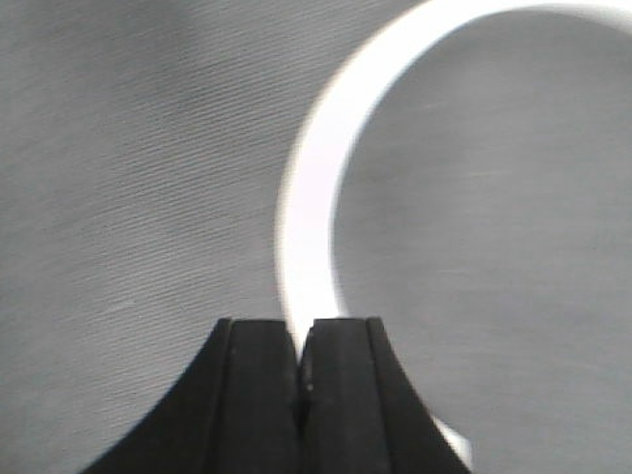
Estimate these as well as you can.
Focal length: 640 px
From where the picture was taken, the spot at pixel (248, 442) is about 8.3 centimeters away.
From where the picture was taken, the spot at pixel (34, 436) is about 21.8 centimeters away.
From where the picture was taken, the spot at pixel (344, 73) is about 18.4 centimeters away.
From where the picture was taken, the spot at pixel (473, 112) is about 19.6 centimeters away.
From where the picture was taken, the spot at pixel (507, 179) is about 20.0 centimeters away.
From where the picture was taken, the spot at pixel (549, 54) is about 19.3 centimeters away.
